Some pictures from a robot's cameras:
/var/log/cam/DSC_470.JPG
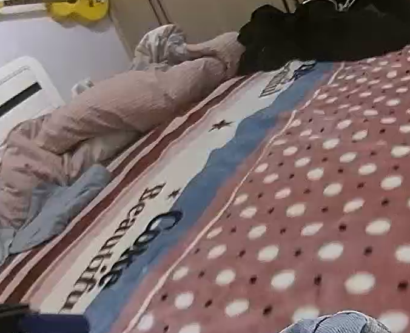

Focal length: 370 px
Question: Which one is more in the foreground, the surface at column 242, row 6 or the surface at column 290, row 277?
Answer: The surface at column 290, row 277 is the nearer one.

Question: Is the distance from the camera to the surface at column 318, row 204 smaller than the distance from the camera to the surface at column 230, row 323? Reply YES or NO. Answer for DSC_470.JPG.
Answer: NO

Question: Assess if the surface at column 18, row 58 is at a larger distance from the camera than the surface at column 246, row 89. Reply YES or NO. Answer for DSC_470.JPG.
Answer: YES

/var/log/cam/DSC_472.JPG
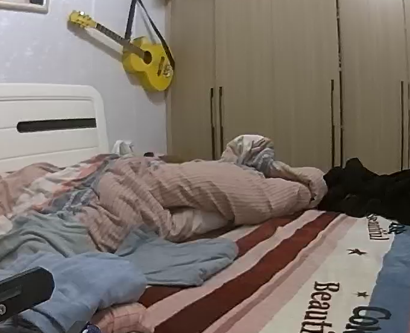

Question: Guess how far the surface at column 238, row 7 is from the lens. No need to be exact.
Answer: Depth: 96in.

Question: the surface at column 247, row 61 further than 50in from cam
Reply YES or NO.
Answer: YES

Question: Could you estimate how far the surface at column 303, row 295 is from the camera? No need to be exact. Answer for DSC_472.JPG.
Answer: It's 25in away.

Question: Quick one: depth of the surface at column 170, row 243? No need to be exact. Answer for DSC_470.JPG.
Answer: The surface at column 170, row 243 sits about 17in away.

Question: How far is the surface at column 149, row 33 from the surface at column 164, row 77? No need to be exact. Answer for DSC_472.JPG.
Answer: Looks like 14in.

